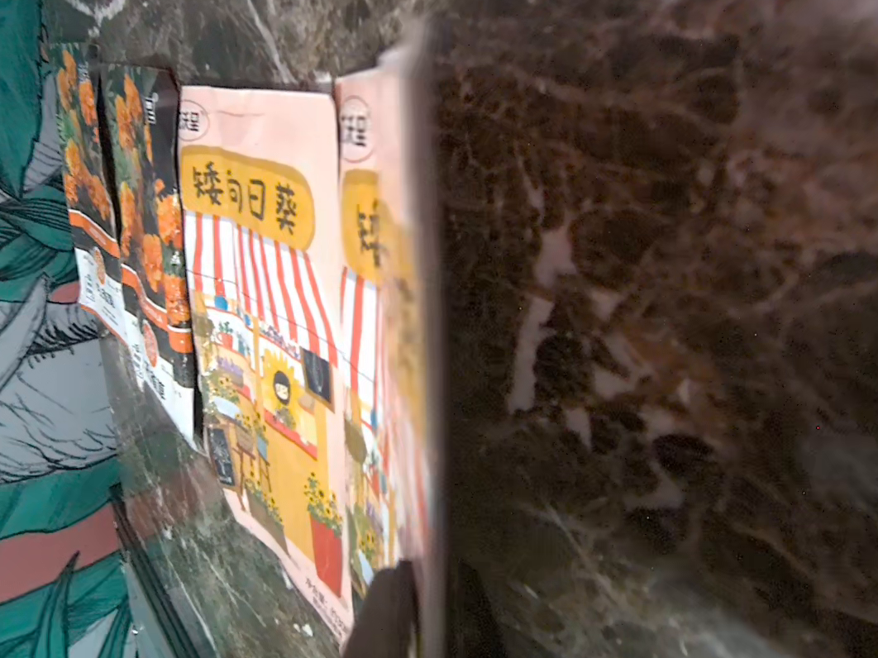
> Forward distance along the tool axis, fingertips to the packet seen at (x=256, y=141)? [cm] Digits only.
10.8
> how much do we translate the arm in the plane perpendicular to the gripper's axis to target the packet seen at (x=256, y=141)
[cm] Digits only. Use signs: + is right and up.
[-5.1, 4.4]
